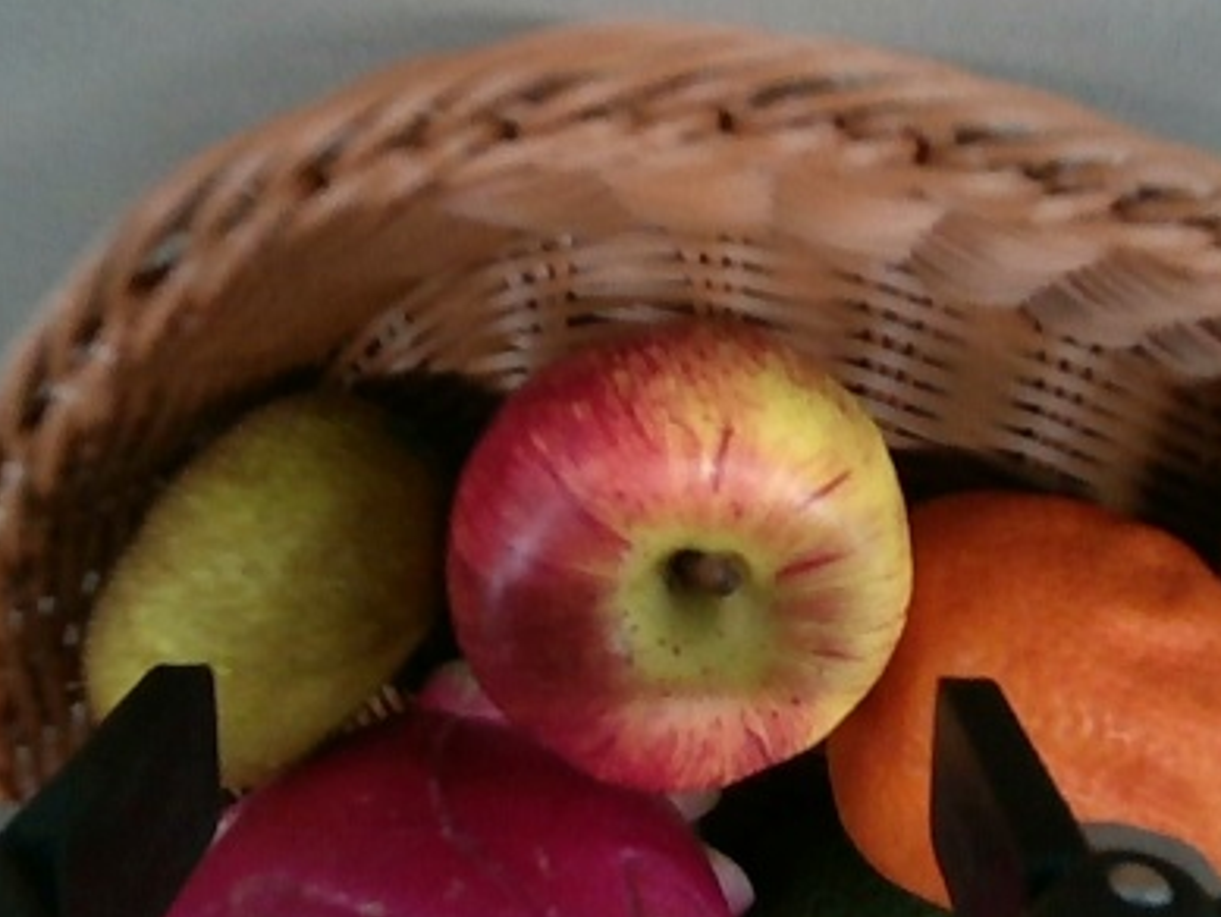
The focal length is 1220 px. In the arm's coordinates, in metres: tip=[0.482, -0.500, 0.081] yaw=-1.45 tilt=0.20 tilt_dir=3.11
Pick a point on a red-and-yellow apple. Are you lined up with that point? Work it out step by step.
Red-and-yellow apple: at (676, 554)
Going straight down, the gripper lands at: (582, 704)
Error right in the image ≈ 0.014 m
Error up in the image ≈ 0.021 m
Image right, in the arm's axes = (cos(yaw), sin(yaw)) = (cos(-1.45), sin(-1.45)) = (0.121, -0.993)
Image up, in the arm's axes = (-sin(yaw), cos(yaw)) = (0.993, 0.121)
Move = error right · image right + error up · image up = 0.014 · (0.121, -0.993) + 0.021 · (0.993, 0.121) = (0.023, -0.011) m
Target = tip + move = (0.482, -0.500) + (0.023, -0.011) = (0.505, -0.511) m
Distance to move = √(0.023² + (-0.011)²) = 0.025 m
Lined up (within 0.02 m)? 0.025 ≥ 0.02, so no
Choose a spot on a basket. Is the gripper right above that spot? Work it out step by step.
Basket: at (896, 161)
Going straight down, the gripper lands at: (582, 704)
Error right in the image ≈ 0.043 m
Error up in the image ≈ 0.075 m
Image right, in the arm's axes = (cos(yaw), sin(yaw)) = (cos(-1.45), sin(-1.45)) = (0.121, -0.993)
Image up, in the arm's axes = (-sin(yaw), cos(yaw)) = (0.993, 0.121)
Move = error right · image right + error up · image up = 0.043 · (0.121, -0.993) + 0.075 · (0.993, 0.121) = (0.080, -0.034) m
Target = tip + move = (0.482, -0.500) + (0.080, -0.034) = (0.562, -0.534) m
Distance to move = √(0.080² + (-0.034)²) = 0.087 m
Lined up (within 0.02 m)? 0.087 ≥ 0.02, so no
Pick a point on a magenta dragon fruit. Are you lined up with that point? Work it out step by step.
Magenta dragon fruit: at (441, 887)
Going straight down, the gripper lands at: (582, 704)
Error right in the image ≈ -0.021 m
Error up in the image ≈ -0.025 m
Image right, in the arm's axes = (cos(yaw), sin(yaw)) = (cos(-1.45), sin(-1.45)) = (0.121, -0.993)
Image up, in the arm's axes = (-sin(yaw), cos(yaw)) = (0.993, 0.121)
Move = error right · image right + error up · image up = -0.021 · (0.121, -0.993) + (-0.025) · (0.993, 0.121) = (-0.027, 0.018) m
Target = tip + move = (0.482, -0.500) + (-0.027, 0.018) = (0.455, -0.482) m
Distance to move = √((-0.027)² + 0.018²) = 0.032 m
Lined up (within 0.02 m)? 0.032 ≥ 0.02, so no
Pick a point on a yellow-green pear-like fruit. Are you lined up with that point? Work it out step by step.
Yellow-green pear-like fruit: at (268, 569)
Going straight down, the gripper lands at: (582, 704)
Error right in the image ≈ -0.047 m
Error up in the image ≈ 0.017 m
Image right, in the arm's axes = (cos(yaw), sin(yaw)) = (cos(-1.45), sin(-1.45)) = (0.121, -0.993)
Image up, in the arm's axes = (-sin(yaw), cos(yaw)) = (0.993, 0.121)
Move = error right · image right + error up · image up = -0.047 · (0.121, -0.993) + 0.017 · (0.993, 0.121) = (0.011, 0.049) m
Target = tip + move = (0.482, -0.500) + (0.011, 0.049) = (0.493, -0.451) m
Distance to move = √(0.011² + 0.049²) = 0.050 m
Lined up (within 0.02 m)? 0.050 ≥ 0.02, so no
